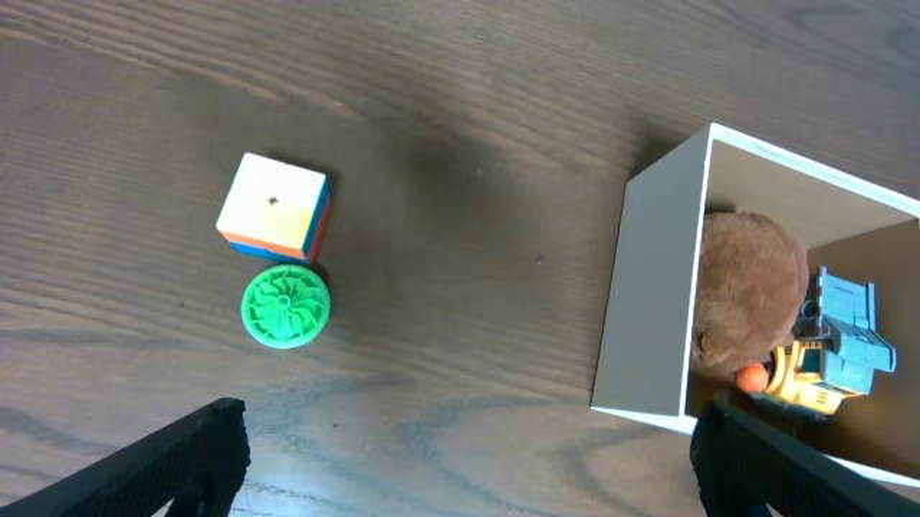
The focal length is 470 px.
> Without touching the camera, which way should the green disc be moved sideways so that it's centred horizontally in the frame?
Right.
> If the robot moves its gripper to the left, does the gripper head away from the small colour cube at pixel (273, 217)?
Nope.
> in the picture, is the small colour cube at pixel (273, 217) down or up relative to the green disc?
Up.
